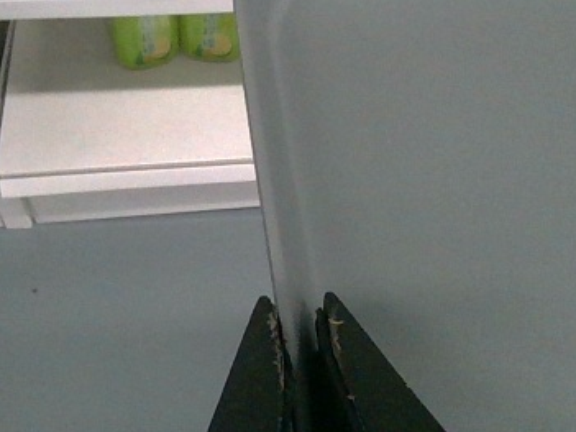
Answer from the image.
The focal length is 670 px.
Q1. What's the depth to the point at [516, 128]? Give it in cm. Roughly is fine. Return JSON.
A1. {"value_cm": 13}

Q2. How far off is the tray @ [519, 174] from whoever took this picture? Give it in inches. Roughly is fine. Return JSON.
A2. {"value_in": 5}

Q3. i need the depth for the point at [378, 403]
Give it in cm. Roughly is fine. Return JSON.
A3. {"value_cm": 8}

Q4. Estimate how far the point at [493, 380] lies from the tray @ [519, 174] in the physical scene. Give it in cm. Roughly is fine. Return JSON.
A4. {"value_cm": 4}

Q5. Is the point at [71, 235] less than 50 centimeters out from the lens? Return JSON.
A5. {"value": false}

